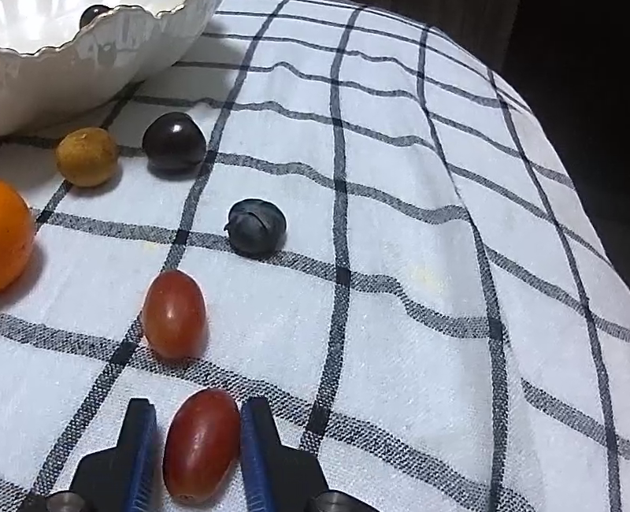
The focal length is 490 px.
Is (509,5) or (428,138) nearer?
(428,138)

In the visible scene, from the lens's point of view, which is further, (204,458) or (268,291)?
(268,291)

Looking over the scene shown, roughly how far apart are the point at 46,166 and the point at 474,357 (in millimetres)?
194

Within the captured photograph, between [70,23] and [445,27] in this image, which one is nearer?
[70,23]

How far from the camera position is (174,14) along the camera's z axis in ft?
0.647

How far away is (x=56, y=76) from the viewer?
0.560ft

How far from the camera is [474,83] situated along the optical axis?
306 millimetres

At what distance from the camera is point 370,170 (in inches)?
8.47

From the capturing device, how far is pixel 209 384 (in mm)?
132

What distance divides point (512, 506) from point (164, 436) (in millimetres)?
94

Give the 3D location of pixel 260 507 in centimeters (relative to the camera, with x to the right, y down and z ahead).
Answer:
(-0.8, 4.8, 8.4)

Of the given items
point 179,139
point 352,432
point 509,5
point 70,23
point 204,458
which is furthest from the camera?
point 509,5

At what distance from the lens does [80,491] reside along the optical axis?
75 millimetres

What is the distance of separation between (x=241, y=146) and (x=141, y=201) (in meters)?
0.058

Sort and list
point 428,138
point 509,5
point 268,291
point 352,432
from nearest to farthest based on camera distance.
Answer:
point 352,432 → point 268,291 → point 428,138 → point 509,5

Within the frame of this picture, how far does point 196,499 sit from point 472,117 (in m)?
0.249

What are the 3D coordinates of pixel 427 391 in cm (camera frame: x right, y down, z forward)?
(3.5, 3.9, 13.9)

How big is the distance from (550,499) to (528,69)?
30.35 inches

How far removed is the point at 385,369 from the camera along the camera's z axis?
0.143 m

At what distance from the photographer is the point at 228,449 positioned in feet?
0.357

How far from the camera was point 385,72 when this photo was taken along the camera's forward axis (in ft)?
0.979

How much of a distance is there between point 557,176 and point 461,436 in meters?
0.172

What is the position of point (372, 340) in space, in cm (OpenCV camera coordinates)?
(1.8, 2.6, 15.0)
